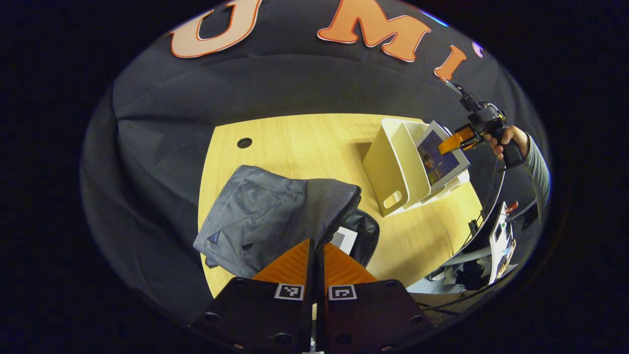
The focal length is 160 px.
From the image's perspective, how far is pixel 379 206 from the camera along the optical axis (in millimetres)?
436

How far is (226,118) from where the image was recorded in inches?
20.62

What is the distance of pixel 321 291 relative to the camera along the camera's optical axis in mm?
69

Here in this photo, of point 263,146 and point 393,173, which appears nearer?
point 393,173

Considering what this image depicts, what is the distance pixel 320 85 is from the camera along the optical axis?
0.47 meters

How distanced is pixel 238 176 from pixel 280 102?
354mm

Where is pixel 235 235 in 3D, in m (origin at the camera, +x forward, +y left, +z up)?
(0.331, 0.193, -0.156)

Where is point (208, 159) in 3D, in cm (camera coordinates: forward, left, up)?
(47.2, 38.1, 8.6)

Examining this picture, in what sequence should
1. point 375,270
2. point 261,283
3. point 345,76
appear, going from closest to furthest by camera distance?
1. point 261,283
2. point 375,270
3. point 345,76

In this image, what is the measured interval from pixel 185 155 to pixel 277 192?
592 millimetres

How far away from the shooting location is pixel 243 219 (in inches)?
14.04

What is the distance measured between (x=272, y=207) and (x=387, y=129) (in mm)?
402

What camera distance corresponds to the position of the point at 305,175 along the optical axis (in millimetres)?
468

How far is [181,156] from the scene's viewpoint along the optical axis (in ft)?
1.90

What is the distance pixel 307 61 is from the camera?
36.0cm

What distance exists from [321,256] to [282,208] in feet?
0.95

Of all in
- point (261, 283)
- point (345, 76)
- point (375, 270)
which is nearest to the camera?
point (261, 283)

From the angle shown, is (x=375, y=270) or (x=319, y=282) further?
(x=375, y=270)

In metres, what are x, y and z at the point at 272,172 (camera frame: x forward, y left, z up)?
(0.464, 0.122, 0.026)

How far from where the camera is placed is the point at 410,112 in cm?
66.5

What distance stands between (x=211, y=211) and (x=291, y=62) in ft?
1.81

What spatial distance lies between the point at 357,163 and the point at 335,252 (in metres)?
0.44

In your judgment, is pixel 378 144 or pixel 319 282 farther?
pixel 378 144
